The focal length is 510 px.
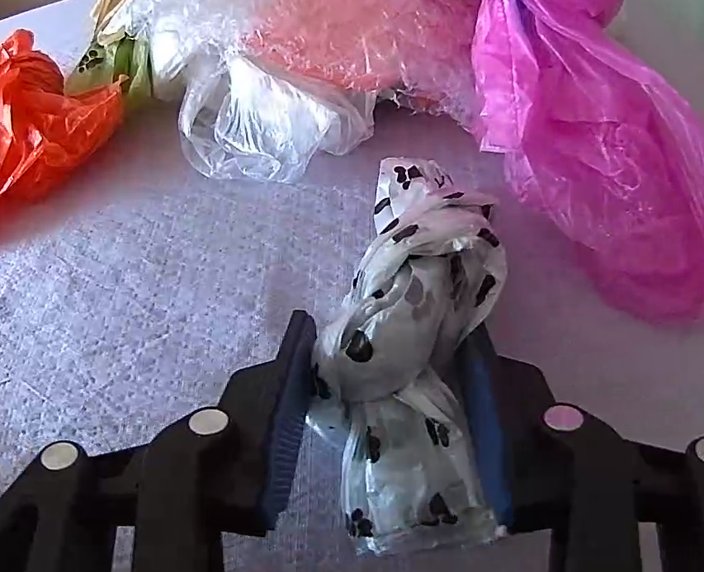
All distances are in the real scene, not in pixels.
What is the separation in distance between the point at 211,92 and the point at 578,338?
0.494 feet

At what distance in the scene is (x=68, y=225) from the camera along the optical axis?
17.3cm

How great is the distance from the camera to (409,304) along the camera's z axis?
101 mm

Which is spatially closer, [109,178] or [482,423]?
[482,423]

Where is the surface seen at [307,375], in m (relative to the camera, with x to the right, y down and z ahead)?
(-0.009, 0.019, 0.106)

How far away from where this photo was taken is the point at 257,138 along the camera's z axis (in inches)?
6.48

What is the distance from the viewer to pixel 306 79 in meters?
0.152

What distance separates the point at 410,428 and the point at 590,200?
0.070 meters

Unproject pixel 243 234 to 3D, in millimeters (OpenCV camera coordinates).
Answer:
(-35, -16, 162)

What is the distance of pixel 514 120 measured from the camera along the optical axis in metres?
0.116

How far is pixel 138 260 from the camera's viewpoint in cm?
16.0

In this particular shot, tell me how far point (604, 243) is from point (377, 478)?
0.077 meters

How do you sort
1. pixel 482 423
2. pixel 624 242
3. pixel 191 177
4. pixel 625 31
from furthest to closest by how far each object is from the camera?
pixel 625 31 → pixel 191 177 → pixel 624 242 → pixel 482 423

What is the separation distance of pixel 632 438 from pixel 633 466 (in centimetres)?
5.0

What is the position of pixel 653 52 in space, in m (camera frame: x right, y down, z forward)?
(0.149, -0.110, 0.199)

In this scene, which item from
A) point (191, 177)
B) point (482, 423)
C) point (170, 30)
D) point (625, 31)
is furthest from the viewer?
point (625, 31)

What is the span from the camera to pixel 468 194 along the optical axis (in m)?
0.120

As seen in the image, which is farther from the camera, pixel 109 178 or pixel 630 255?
pixel 109 178

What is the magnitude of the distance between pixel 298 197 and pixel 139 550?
129mm

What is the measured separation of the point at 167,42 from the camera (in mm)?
175

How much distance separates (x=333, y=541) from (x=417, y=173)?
94 mm

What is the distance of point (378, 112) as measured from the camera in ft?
0.621

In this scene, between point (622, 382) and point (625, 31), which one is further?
point (625, 31)
